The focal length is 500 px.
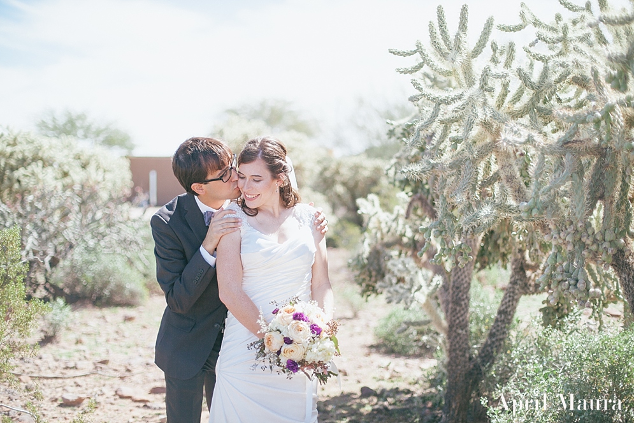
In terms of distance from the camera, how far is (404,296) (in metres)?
4.35

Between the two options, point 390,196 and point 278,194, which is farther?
point 390,196

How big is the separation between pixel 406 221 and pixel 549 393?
84.6 inches

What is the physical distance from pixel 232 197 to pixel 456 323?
227cm

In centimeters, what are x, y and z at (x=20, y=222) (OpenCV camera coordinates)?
(-397, 15, 666)

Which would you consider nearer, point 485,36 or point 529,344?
point 485,36

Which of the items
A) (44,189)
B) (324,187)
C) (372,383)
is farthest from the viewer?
(324,187)

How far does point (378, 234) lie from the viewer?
198 inches

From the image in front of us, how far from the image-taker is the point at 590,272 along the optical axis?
3461mm

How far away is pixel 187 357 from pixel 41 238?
17.3 feet

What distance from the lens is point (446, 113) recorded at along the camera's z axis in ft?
9.80

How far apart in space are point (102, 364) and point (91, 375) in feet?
1.08

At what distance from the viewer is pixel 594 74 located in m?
2.27

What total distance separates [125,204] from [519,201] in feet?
24.1

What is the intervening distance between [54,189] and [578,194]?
717 centimetres

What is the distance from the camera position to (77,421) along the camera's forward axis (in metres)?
3.51

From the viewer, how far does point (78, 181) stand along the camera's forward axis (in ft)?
26.8

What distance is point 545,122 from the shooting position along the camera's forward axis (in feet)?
9.51

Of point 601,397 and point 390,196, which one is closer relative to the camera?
point 601,397

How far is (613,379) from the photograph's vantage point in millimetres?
3006

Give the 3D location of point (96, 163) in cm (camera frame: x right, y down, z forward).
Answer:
(-430, -94, 969)

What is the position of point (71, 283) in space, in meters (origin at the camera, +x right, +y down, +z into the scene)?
(-3.79, 1.11, 7.67)

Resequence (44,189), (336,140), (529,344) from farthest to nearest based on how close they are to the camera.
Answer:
(336,140), (44,189), (529,344)
